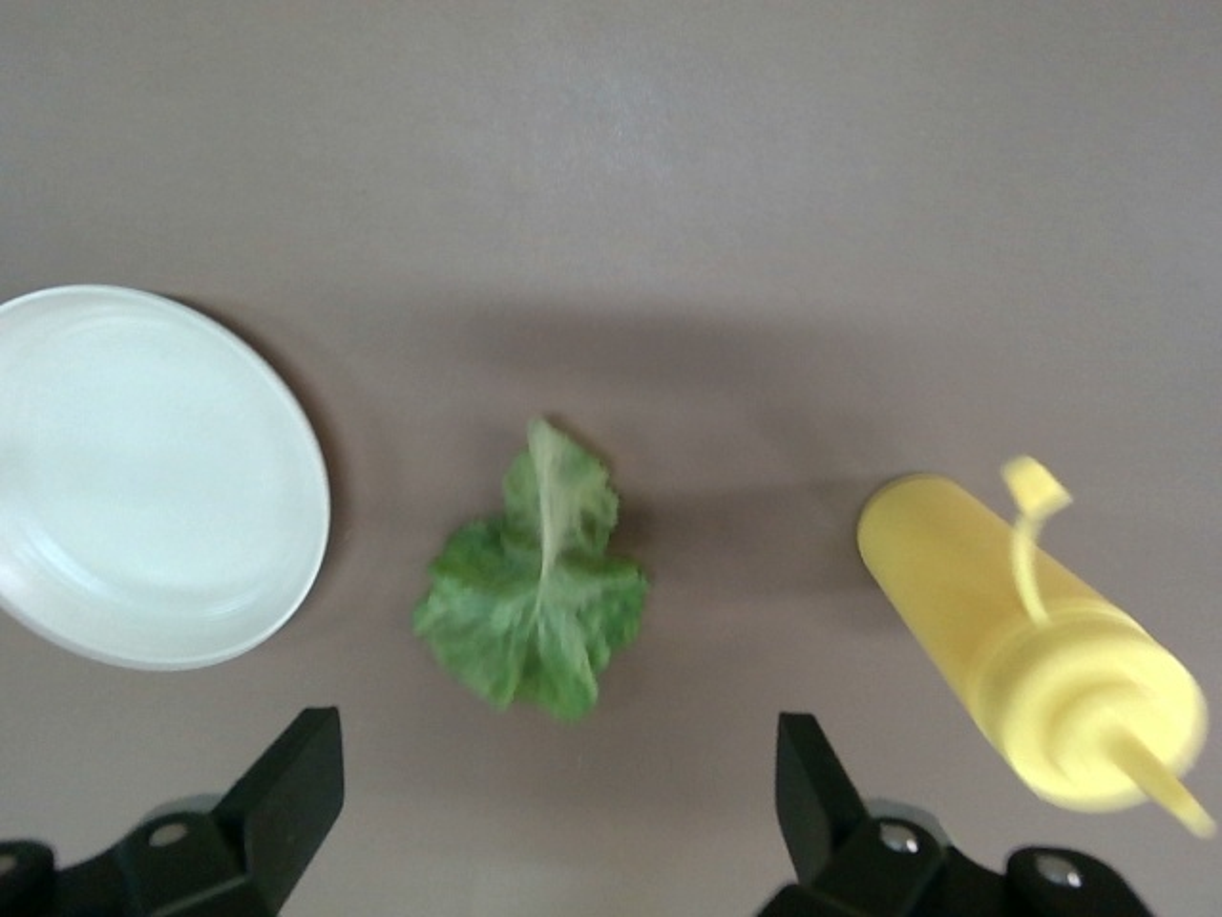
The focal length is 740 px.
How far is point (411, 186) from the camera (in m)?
0.345
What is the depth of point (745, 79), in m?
0.330
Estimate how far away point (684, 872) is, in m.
0.462
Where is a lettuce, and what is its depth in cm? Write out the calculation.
Position in the image: (527, 610)
Opposite edges: (467, 526), (628, 641)
Size in pixels = sqrt((628 - 467)^2 + (641 - 526)^2) = 198 px
Physical size: about 10.9 cm
Depth = focal length * physical size / size in pixels = 740 * 10.9 / 198 = 40.7 cm
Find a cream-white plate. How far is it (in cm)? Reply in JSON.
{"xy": [167, 497], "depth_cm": 38.6}
